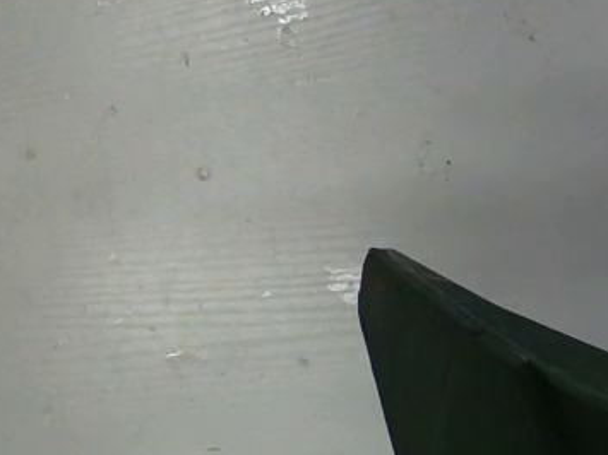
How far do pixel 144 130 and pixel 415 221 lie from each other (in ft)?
0.369

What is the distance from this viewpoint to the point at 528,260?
11.54 inches

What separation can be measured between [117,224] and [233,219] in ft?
0.168

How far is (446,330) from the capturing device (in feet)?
0.364

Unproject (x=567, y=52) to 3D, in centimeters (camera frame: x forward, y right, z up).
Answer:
(27.5, 9.0, 6.2)

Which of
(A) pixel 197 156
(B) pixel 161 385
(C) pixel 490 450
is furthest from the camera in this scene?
(B) pixel 161 385

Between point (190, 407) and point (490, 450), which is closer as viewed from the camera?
point (490, 450)

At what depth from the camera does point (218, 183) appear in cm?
30.1

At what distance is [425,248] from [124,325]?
130 millimetres

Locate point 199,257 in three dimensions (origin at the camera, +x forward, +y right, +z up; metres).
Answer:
(0.309, -0.044, -0.012)

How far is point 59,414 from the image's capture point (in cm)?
33.5

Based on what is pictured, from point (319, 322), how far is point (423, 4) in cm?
12.9

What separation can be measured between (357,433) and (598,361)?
22.9cm

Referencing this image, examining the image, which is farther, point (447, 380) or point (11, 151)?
point (11, 151)

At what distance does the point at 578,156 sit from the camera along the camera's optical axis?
283 mm

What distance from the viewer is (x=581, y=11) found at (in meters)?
0.272

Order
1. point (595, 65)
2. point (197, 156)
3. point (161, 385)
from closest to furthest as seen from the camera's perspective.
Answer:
point (595, 65), point (197, 156), point (161, 385)

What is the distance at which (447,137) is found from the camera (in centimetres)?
28.7

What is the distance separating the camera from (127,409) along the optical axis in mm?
329

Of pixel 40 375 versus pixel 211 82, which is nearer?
pixel 211 82

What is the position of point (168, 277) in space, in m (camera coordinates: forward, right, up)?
(0.313, -0.058, -0.021)

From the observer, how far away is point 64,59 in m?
0.298

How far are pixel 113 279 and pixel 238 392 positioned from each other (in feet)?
0.234
